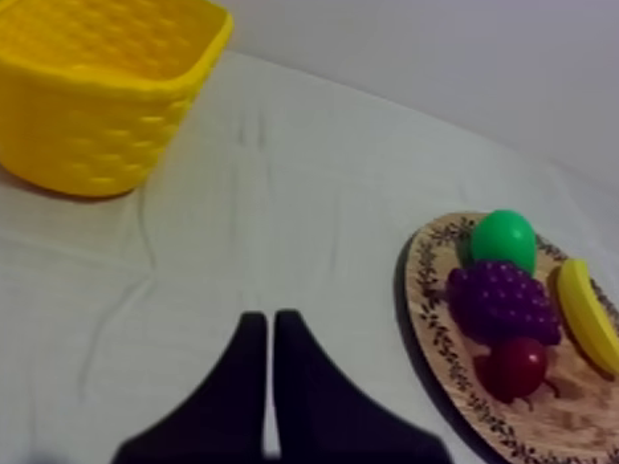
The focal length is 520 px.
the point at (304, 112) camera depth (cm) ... 60.4
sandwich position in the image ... no sandwich in view
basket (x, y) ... (90, 81)
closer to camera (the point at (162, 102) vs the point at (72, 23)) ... point at (162, 102)
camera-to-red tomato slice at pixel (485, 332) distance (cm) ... can't see any red tomato slice
